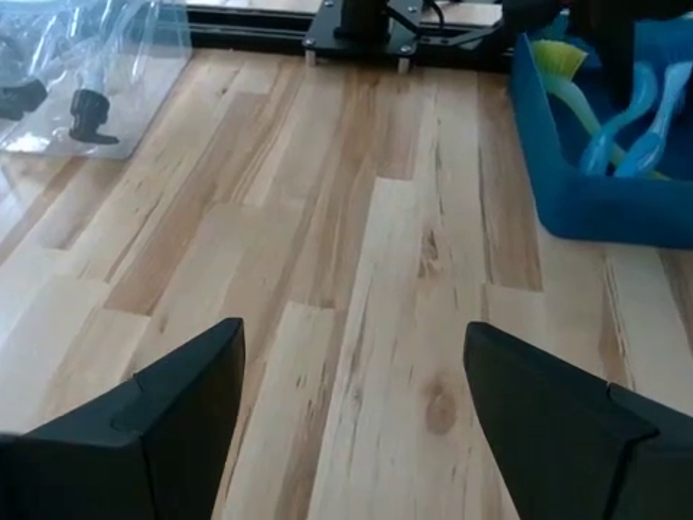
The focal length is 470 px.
How far back from the lens is the spot at (x=605, y=202)?
(A) 0.34 m (B) 0.23 m
A
Which one is more in the foreground, the spot at (x=581, y=467) or the spot at (x=365, y=179)?
(A) the spot at (x=581, y=467) (B) the spot at (x=365, y=179)
A
Along the viewing direction, how far away is the spot at (x=158, y=387)?
(A) 0.07 m (B) 0.03 m (C) 0.28 m (D) 0.14 m
A
